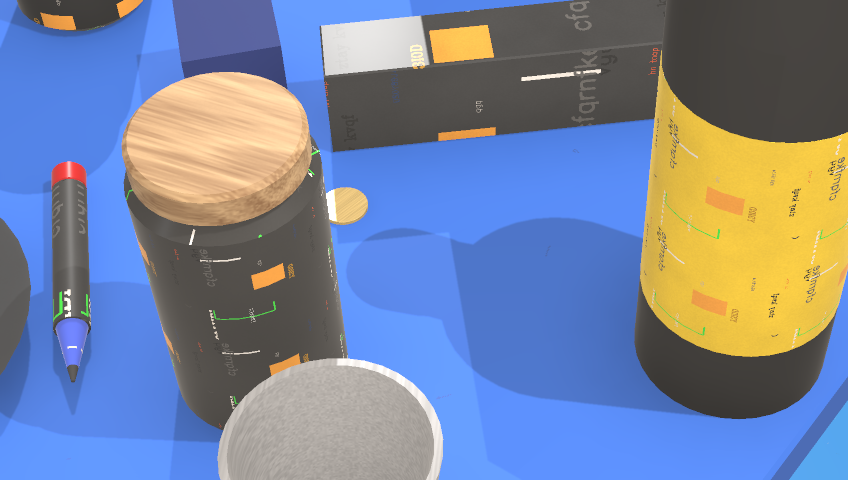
1. Compute the depth difference, the box at column 491, row 71 minus the point at column 785, row 225.
1: 164 millimetres
2: 115 millimetres
1: 164 millimetres
2. Does the marker at column 70, row 262 lie beyond 300 millimetres of the camera?
1: No
2: Yes
2: Yes
3. Depth check: which is nearer the camera, the point at column 542, row 72 or the jar at column 233, row 234?
1: the jar at column 233, row 234
2: the point at column 542, row 72
1: the jar at column 233, row 234
4. Determine whether the coin at column 346, row 205 or the point at column 214, row 82 is closer to the camera.
1: the point at column 214, row 82
2: the coin at column 346, row 205
1: the point at column 214, row 82
5. Along the viewing direction, how far away is the point at column 687, row 264?
1: 528 millimetres
2: 245 millimetres
3: 53 millimetres
4: 114 millimetres
1: 528 millimetres
6. Pick the farther one: the point at column 230, row 38 or the point at column 388, row 374.
1: the point at column 230, row 38
2: the point at column 388, row 374
1: the point at column 230, row 38
